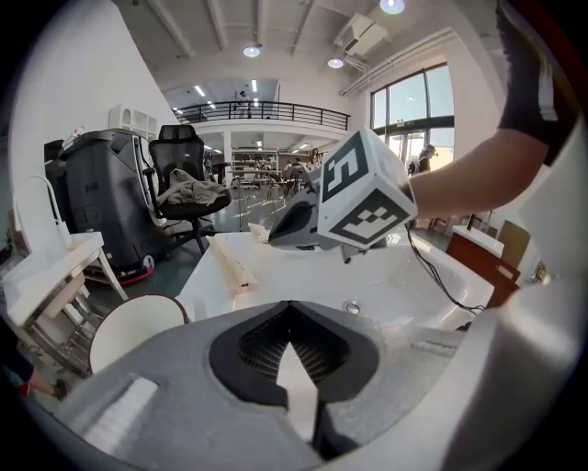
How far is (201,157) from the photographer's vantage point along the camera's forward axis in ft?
3.694

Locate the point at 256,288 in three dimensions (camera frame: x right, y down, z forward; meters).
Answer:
(-0.059, 0.093, 0.223)

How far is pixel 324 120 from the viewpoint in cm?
485.7

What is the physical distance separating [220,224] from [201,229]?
0.615 m

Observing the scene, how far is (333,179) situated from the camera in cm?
11.5

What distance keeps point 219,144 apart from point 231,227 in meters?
5.513

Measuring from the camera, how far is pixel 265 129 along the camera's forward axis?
15.281 ft

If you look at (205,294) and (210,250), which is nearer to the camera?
(205,294)

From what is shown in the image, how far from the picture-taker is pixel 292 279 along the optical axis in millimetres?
271

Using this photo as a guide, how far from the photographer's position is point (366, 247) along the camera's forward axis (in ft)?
0.438

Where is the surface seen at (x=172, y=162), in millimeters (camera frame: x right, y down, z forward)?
(-1055, -633, 929)

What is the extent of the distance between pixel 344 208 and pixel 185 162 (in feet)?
4.959

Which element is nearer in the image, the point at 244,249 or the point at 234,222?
the point at 244,249

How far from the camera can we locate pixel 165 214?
0.736 meters

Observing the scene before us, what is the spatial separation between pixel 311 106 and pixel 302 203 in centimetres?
683.0

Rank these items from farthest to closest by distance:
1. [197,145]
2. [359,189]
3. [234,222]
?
1. [234,222]
2. [197,145]
3. [359,189]

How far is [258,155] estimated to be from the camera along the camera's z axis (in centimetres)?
521.6

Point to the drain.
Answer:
(351,307)

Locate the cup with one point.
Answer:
[139, 329]
